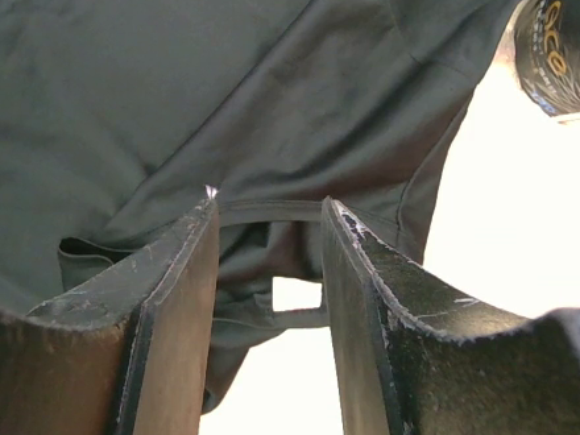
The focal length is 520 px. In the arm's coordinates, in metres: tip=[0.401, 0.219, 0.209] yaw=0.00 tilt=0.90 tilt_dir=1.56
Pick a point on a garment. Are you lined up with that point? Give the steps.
Garment: pixel (121, 19)
Where the gripper would land if lowered straight down: (268, 184)
Offset right in the image ≈ -0.095 m
Offset up in the image ≈ 0.106 m
Image right, in the arm's axes = (cos(yaw), sin(yaw)) = (cos(0.00), sin(0.00)) = (1.000, 0.000)
Image up, in the arm's axes = (-sin(yaw), cos(yaw)) = (0.000, 1.000)
Move = offset right * image right + offset up * image up = -0.095 * (1.000, 0.000) + 0.106 * (0.000, 1.000) = (-0.095, 0.106) m
New position = tip + move = (0.401, 0.219) + (-0.095, 0.106) = (0.306, 0.325) m
Length of the move = sqrt((-0.095)^2 + 0.106^2) = 0.142 m
Lined up (within 0.02 m)? 0.142 >= 0.02, so no
